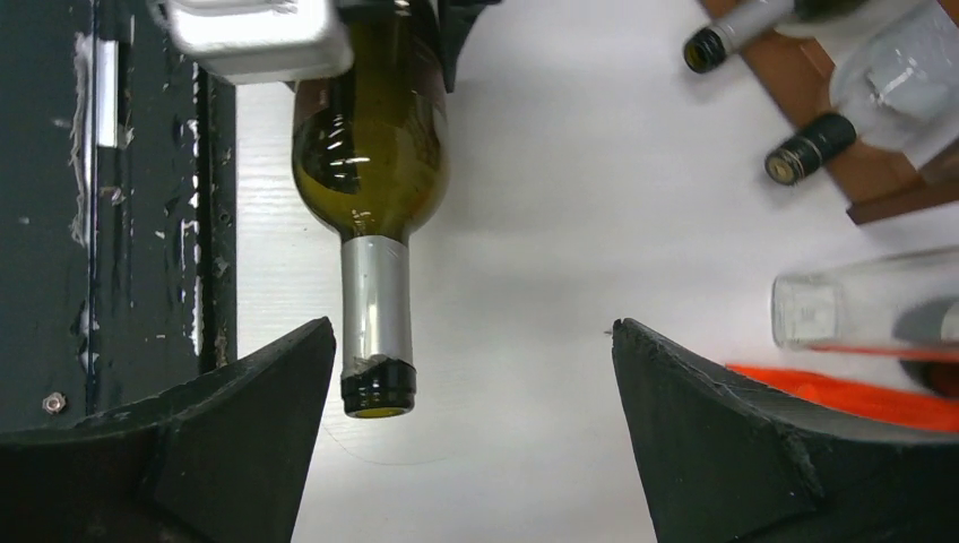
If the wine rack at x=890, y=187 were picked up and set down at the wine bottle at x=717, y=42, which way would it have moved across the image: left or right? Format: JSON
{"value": "left"}
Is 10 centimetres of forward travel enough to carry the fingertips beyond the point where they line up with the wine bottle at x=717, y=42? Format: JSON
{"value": false}
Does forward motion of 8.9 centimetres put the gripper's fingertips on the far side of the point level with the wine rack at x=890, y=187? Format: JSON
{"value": false}
